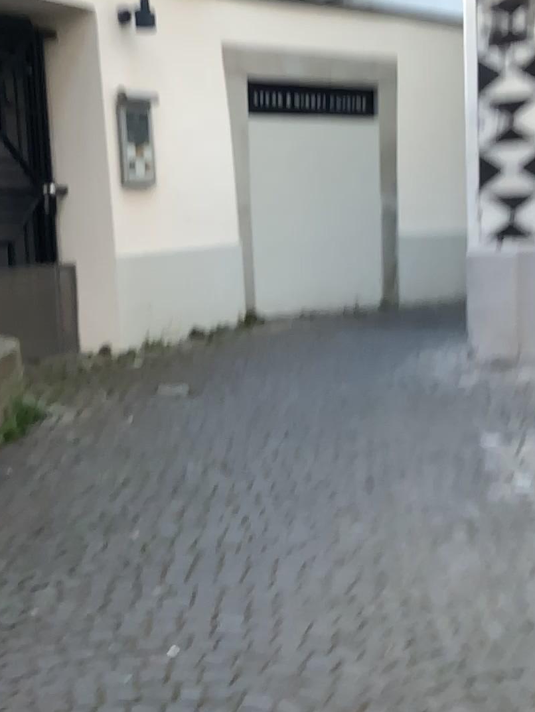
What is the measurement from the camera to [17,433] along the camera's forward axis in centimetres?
488

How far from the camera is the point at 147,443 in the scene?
4730mm

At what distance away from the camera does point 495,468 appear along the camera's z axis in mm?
4351

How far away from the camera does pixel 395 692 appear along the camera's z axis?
257 cm

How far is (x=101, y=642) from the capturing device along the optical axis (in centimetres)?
280

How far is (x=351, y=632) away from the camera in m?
2.88

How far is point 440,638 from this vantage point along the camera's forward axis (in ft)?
9.39

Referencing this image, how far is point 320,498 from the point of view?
4007mm
